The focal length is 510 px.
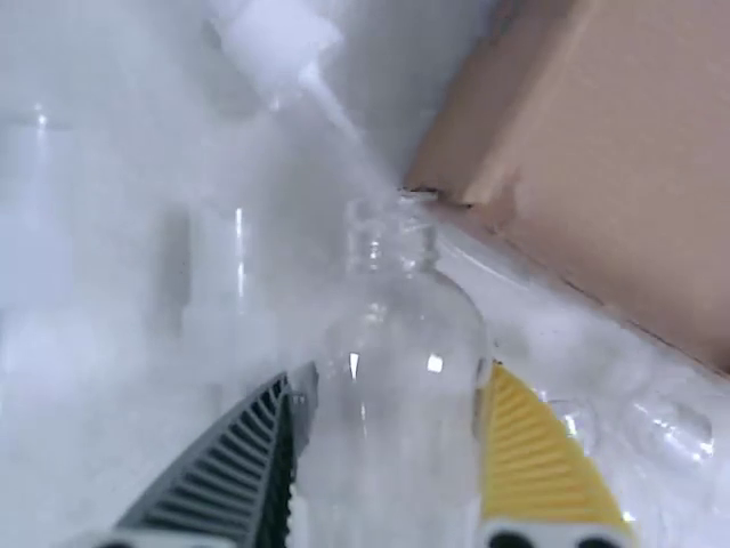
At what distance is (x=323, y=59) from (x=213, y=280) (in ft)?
0.193

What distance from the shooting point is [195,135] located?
0.399ft

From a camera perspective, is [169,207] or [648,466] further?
[648,466]

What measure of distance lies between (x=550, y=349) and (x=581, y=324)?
0.038ft

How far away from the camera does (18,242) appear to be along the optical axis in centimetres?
11.9

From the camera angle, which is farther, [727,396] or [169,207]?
[727,396]

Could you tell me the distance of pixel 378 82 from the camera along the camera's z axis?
0.127 metres

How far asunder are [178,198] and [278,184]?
0.94 inches

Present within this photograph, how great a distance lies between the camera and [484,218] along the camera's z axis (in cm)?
13.8

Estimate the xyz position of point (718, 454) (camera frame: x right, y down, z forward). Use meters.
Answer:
(0.115, 0.059, 0.168)

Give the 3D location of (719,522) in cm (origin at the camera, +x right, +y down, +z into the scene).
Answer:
(12.2, 8.5, 17.5)

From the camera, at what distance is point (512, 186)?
0.137 meters

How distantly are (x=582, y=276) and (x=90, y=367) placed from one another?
0.438 feet

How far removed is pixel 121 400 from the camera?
0.133 m

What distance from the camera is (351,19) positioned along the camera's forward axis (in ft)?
0.403

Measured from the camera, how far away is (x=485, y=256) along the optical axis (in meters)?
0.141

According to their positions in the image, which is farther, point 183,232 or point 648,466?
point 648,466
